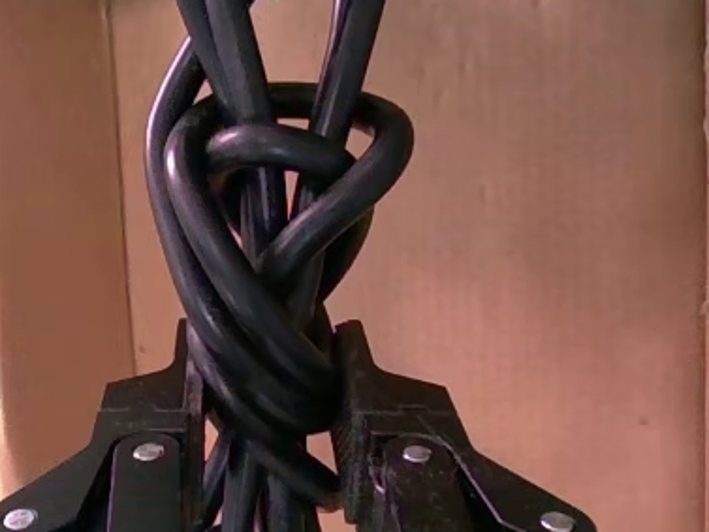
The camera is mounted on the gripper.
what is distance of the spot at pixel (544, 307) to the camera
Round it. I'd say 20 centimetres.
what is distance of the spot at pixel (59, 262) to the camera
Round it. I'd say 23 centimetres.
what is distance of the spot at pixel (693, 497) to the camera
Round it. I'd say 19 centimetres.
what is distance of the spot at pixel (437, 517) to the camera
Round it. I'd say 11 centimetres.
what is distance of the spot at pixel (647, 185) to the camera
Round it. I'd say 19 centimetres.
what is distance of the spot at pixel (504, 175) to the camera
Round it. I'd say 20 centimetres.
